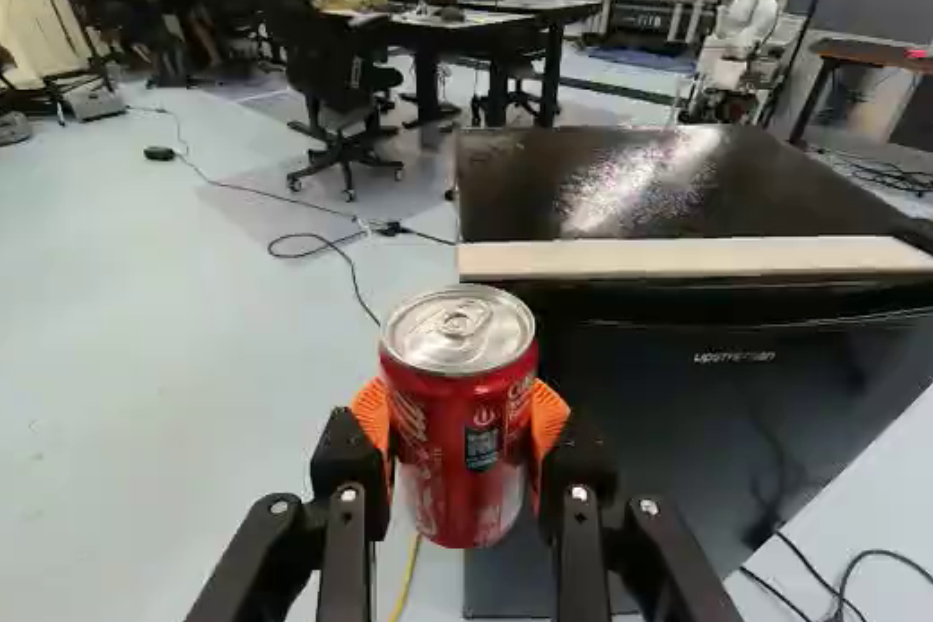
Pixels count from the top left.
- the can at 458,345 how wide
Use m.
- about 0.050m
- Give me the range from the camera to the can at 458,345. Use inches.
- about 5.9in
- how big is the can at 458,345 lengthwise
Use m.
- about 0.113m
